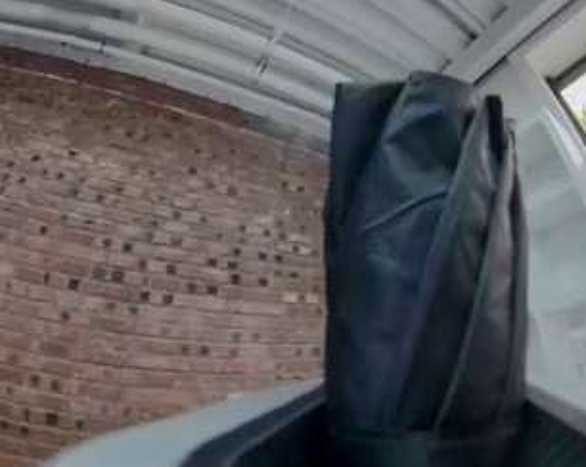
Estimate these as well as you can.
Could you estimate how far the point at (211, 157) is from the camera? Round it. 1.41m.
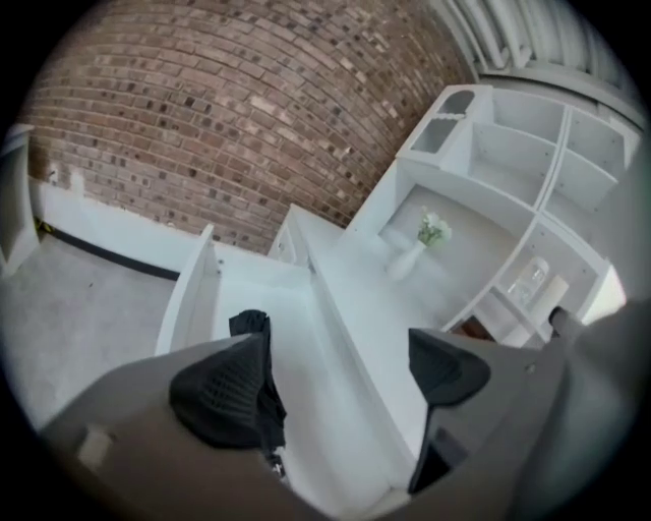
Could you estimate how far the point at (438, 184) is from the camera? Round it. 0.61m.
